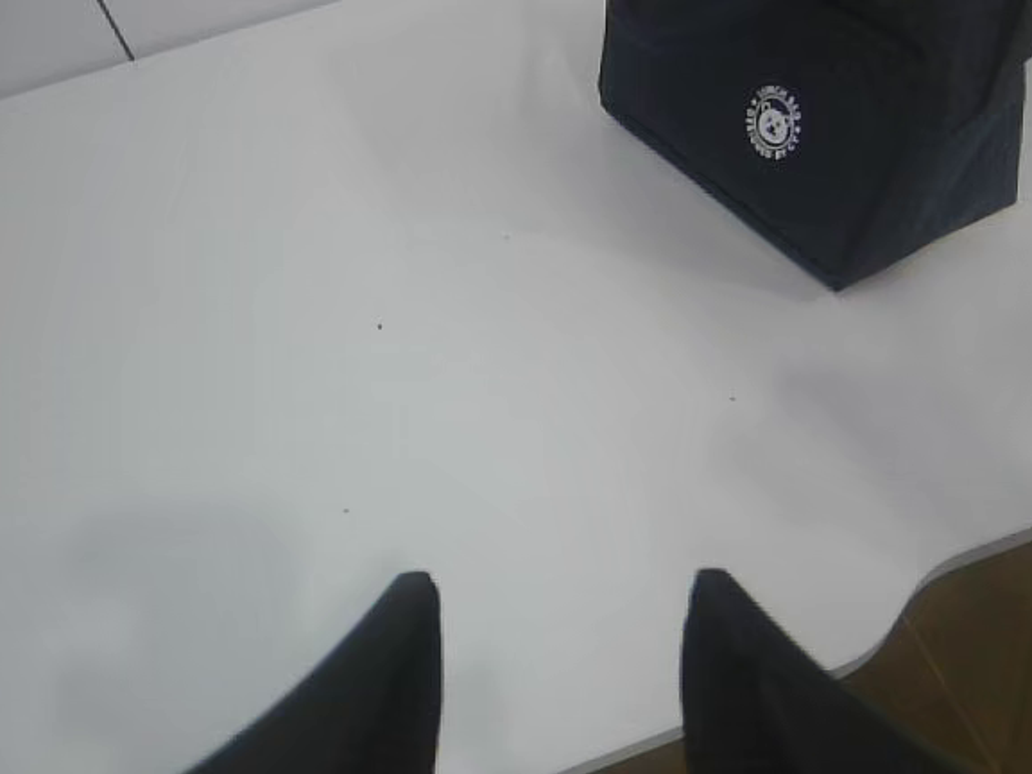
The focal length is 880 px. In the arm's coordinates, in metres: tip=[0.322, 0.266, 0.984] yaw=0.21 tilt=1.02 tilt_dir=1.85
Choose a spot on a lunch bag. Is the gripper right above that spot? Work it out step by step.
Lunch bag: at (830, 126)
Going straight down, the gripper lands: below the picture
Offset right in the picture ≈ 0.096 m
Offset up in the picture ≈ 0.247 m
Picture right, in the arm's axes = (cos(yaw), sin(yaw)) = (cos(0.21), sin(0.21)) = (0.978, 0.208)
Picture up, in the arm's axes = (-sin(yaw), cos(yaw)) = (-0.208, 0.978)
Move = offset right · picture right + offset up · picture up = 0.096 · (0.978, 0.208) + 0.247 · (-0.208, 0.978) = (0.043, 0.262) m
New position = tip + move = (0.322, 0.266) + (0.043, 0.262) = (0.365, 0.528) m
Distance to move = √(0.043² + 0.262²) = 0.266 m
Lined up (within 0.02 m)? 0.266 ≥ 0.02, so no
